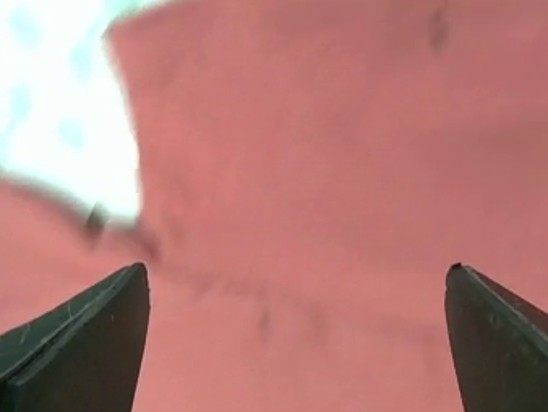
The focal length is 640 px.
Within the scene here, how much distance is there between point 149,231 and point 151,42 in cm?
8.7

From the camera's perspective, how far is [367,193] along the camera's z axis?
0.255 meters

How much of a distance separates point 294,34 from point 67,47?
0.100m

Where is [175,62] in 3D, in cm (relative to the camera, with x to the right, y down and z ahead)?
(-3.9, -5.8, 25.8)

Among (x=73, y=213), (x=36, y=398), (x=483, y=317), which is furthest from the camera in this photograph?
(x=73, y=213)

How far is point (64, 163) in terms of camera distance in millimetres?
297

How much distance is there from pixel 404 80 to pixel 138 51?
0.108 meters

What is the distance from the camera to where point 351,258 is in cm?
27.0

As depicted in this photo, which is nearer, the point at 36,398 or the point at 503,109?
the point at 36,398

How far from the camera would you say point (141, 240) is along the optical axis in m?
0.301

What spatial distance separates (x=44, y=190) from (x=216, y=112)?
102 mm

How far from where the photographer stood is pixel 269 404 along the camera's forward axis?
0.319m

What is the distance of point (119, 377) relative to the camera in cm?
12.7

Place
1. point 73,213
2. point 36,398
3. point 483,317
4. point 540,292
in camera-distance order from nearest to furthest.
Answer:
point 36,398 → point 483,317 → point 540,292 → point 73,213

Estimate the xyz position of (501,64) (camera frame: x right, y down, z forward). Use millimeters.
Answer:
(79, -49, 219)

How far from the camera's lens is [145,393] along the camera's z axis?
0.343m

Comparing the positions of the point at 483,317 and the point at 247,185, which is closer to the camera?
the point at 483,317

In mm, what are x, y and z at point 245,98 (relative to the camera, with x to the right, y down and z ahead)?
(-11, -43, 255)

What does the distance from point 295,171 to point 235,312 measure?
0.263ft

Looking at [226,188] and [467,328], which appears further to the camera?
[226,188]

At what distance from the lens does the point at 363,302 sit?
10.89 inches

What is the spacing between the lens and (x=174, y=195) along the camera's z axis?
285 millimetres

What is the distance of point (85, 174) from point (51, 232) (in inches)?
1.64
